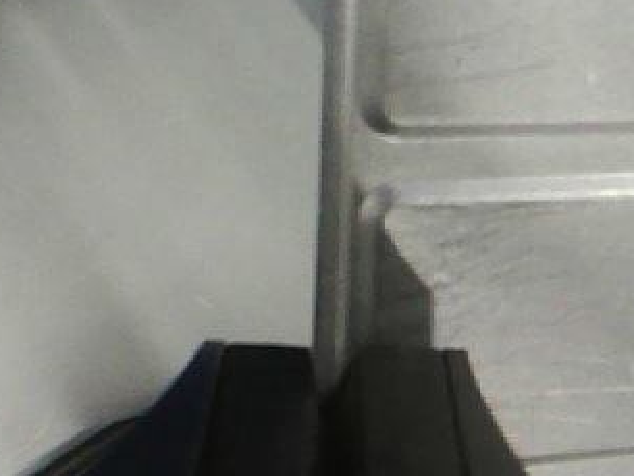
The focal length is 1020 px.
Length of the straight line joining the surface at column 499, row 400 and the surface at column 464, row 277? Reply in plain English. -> Measured in 3D, the distance from the surface at column 499, row 400 to the surface at column 464, row 277 is 1.9 cm.
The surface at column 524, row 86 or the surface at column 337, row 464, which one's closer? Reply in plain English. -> Of the surface at column 337, row 464 and the surface at column 524, row 86, the shallower in depth is the surface at column 337, row 464.
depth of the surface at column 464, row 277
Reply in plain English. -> The surface at column 464, row 277 lies at roughly 13.9 cm from the camera.
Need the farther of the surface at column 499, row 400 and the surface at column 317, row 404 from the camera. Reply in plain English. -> Out of the surface at column 499, row 400 and the surface at column 317, row 404, the one further from the camera is the surface at column 499, row 400.
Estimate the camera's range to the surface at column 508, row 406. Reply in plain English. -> Along the camera's viewing axis, the surface at column 508, row 406 is 14.6 cm out.
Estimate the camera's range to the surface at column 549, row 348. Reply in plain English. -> From the lens, the surface at column 549, row 348 is about 14.4 cm away.
